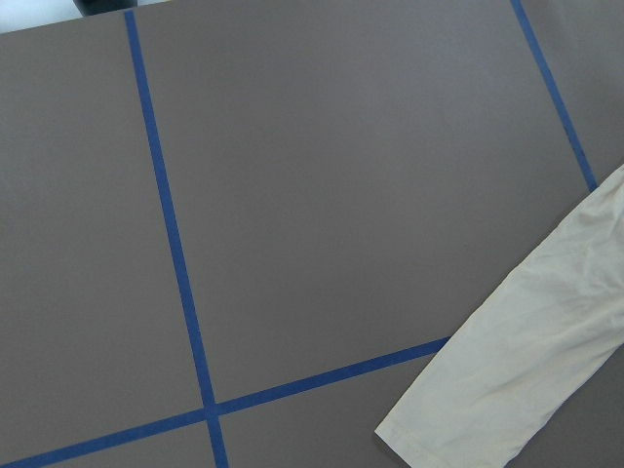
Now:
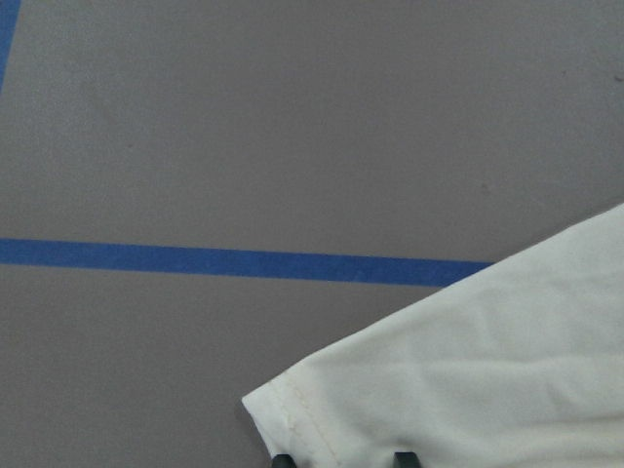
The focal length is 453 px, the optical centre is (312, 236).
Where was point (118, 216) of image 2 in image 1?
[289, 367]
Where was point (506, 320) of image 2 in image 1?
[461, 359]
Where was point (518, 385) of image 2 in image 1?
[472, 383]
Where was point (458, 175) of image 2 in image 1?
[425, 303]
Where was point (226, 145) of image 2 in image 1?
[325, 319]
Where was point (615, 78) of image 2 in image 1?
[473, 240]
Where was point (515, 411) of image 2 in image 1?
[474, 393]
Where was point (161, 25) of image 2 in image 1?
[272, 268]
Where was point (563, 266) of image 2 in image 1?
[475, 330]
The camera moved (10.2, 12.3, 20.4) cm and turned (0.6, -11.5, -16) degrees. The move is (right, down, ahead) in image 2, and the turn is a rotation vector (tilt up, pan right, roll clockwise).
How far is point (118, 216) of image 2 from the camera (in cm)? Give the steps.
In image 1: (289, 367)
Lens distortion: small
Corrected for the turn = (289, 367) rotated by (-0.6, 11.5, 16) degrees = (343, 374)
Parallax in x = 343 - 118 = 225 px
Pixels from centre = 343 - 312 = 31 px
Depth = (focal length * move right - pixels from centre * move ahead) / parallax = (453 * 10.2 - 31 * 20.4) / 225 = (4620.6 - 632.4) / 225 = 3988.2 / 225 = 17.7 cm
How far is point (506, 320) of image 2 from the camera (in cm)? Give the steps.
In image 1: (461, 359)
Lens distortion: small
Corrected for the turn = (461, 359) rotated by (-0.6, 11.5, 16) degrees = (524, 428)
Parallax in y = 428 - 320 = 108 px
Pixels from centre = 428 - 236 = 192 px
Depth = (focal length * move down - pixels from centre * move ahead) / parallax = (453 * 12.3 - 192 * 20.4) / 108 = (5571.9 - 3916.8) / 108 = 1655.1 / 108 = 15.3 cm
